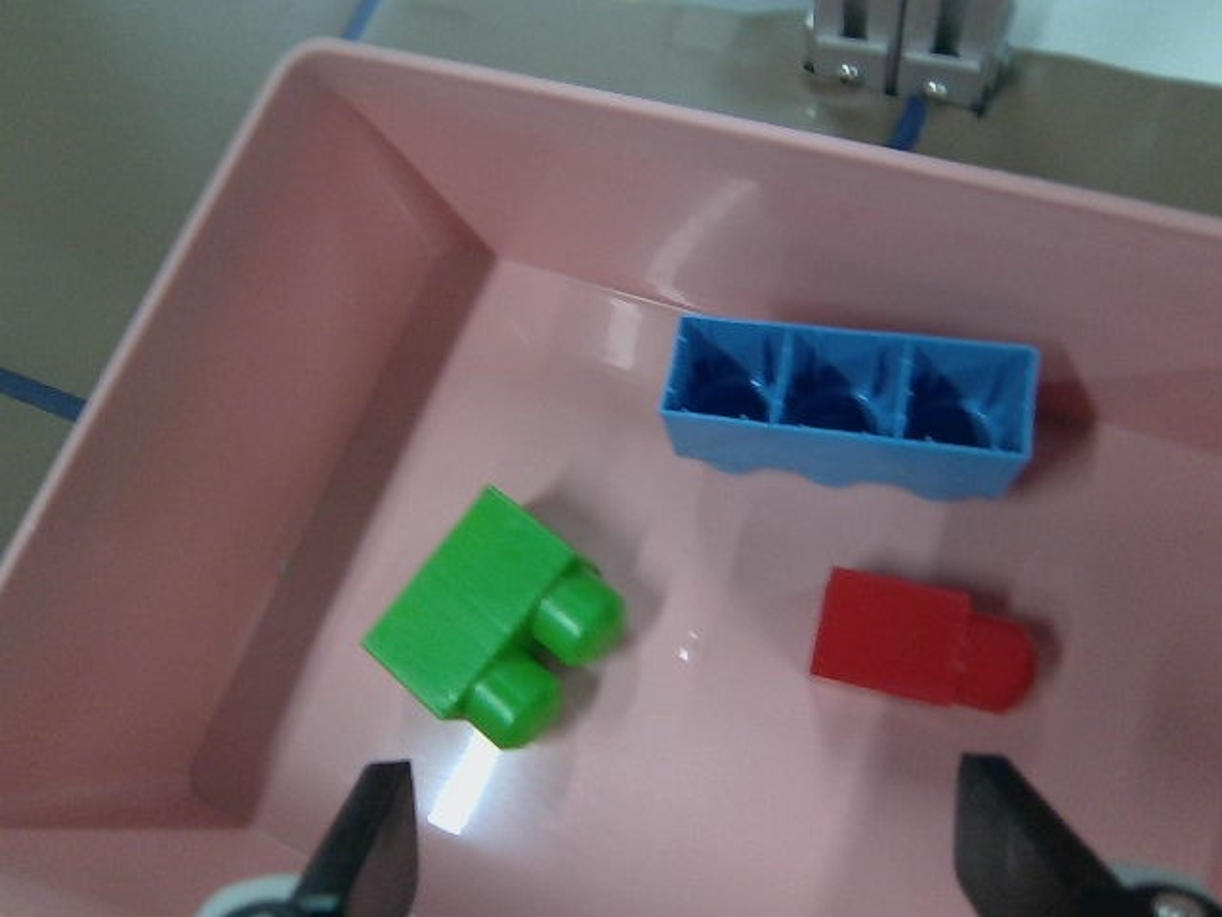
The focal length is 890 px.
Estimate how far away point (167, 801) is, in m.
0.29
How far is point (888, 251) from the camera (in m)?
0.24
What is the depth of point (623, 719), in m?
0.28
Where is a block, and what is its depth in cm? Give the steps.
Location: (503, 593)
Endpoints: (432, 712), (566, 545)
Size in the image = √((566 − 432)² + (712 − 545)²) = 214 px
Actual size ≈ 6.2 cm
Depth = focal length × actual size / size in the image = 890 × 6.2 / 214 = 25.8 cm
